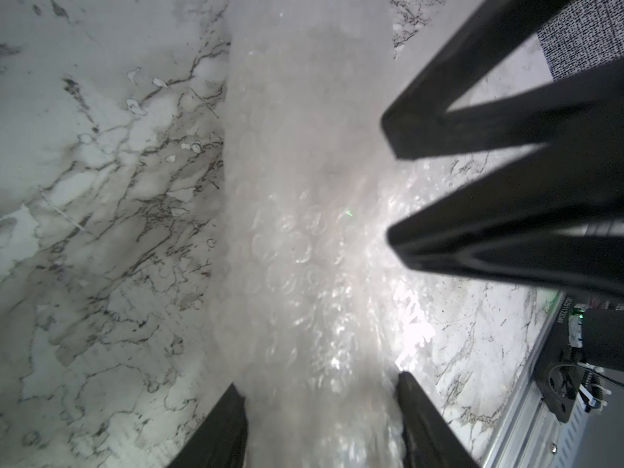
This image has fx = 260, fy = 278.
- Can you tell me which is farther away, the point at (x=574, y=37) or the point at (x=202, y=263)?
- The point at (x=574, y=37) lies farther out.
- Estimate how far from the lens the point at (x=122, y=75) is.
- Estimated at 12.5 centimeters.
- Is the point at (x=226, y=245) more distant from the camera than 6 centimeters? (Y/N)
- Y
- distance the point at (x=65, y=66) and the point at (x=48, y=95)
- Best guess: 1.5 centimeters.
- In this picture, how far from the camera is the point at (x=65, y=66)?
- About 11.5 centimeters.
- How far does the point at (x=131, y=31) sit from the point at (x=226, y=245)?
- Just about 10.6 centimeters.
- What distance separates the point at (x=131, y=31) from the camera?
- Roughly 12.8 centimeters from the viewpoint.
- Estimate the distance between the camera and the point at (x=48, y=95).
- I'd say 11.1 centimeters.
